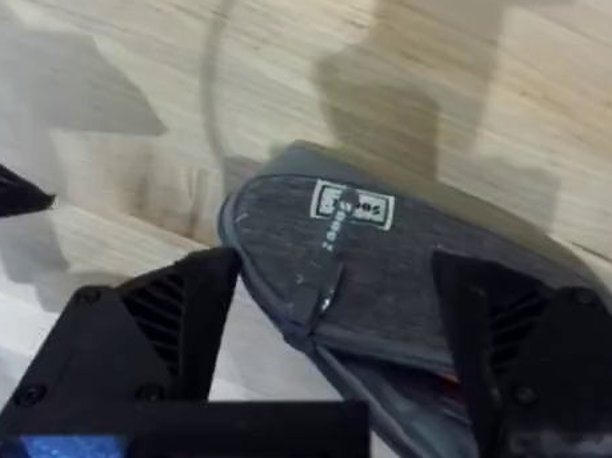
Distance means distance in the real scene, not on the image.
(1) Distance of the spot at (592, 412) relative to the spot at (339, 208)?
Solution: 0.141 metres
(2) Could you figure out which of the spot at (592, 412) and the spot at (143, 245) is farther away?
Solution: the spot at (143, 245)
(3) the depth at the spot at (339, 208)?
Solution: 0.227 metres
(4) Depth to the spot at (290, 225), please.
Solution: 0.225 metres
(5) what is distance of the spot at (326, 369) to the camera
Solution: 0.213 metres
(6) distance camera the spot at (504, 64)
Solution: 0.224 metres
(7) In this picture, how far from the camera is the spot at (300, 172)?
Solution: 0.237 metres
